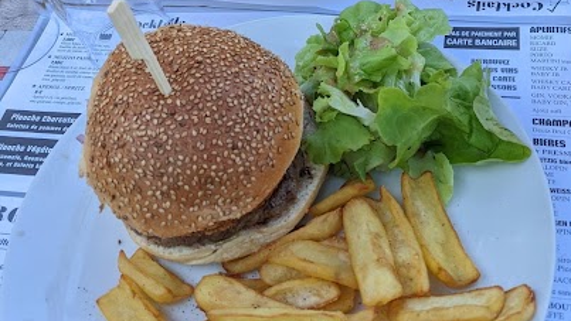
Question: How wide is the hamburger, so I know how far to open the claw?
1: 0.110 m
2: 0.068 m
3: 0.042 m
Answer: 1: 0.110 m

Question: Do you know how wide the wooden skewer stick is?
Answer: 0.010 m.

Question: depth from camera for the hamburger
1: 0.262 m
2: 0.489 m
Answer: 2: 0.489 m

